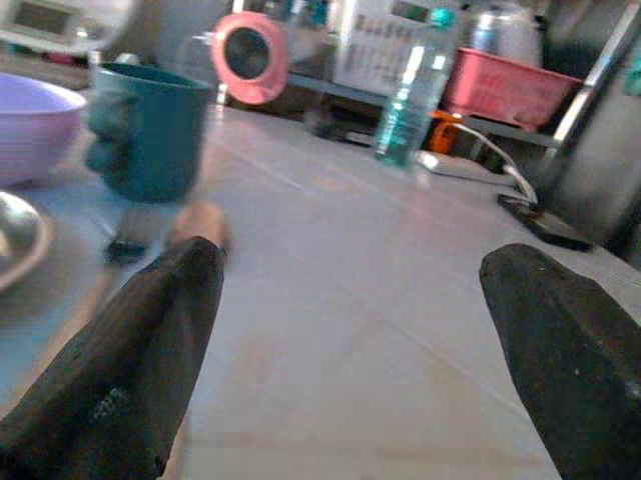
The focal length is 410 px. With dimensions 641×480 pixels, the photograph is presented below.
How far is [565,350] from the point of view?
0.225 feet

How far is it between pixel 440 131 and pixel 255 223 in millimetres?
505

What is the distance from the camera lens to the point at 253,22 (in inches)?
25.64

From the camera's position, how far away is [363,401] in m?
0.181

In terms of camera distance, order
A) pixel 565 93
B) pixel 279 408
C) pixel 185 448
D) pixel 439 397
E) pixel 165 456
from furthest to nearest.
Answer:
1. pixel 565 93
2. pixel 439 397
3. pixel 279 408
4. pixel 185 448
5. pixel 165 456

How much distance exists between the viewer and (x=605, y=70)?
29.62 inches

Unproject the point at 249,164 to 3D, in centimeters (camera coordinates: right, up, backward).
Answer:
(-7.8, 7.7, -44.1)

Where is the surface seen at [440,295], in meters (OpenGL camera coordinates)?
(0.083, -0.042, -0.284)

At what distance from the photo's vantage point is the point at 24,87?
31.6cm

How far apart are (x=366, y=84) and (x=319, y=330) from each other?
2.014 feet

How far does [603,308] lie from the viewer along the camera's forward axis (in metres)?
0.068

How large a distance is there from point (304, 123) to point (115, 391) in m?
0.668

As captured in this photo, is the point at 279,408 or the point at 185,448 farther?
the point at 279,408

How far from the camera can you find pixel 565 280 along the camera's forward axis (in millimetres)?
76

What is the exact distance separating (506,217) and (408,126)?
0.616ft

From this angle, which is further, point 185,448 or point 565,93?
point 565,93

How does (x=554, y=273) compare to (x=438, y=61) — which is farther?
(x=438, y=61)

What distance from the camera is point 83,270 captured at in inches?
8.11

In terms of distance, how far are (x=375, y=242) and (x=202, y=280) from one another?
0.855 ft

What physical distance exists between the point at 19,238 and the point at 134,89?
4.46 inches

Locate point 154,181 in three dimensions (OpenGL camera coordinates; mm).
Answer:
(-116, 38, -281)

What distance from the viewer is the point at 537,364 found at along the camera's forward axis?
76mm

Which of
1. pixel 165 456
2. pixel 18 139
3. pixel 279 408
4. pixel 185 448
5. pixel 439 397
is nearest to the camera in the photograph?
pixel 165 456
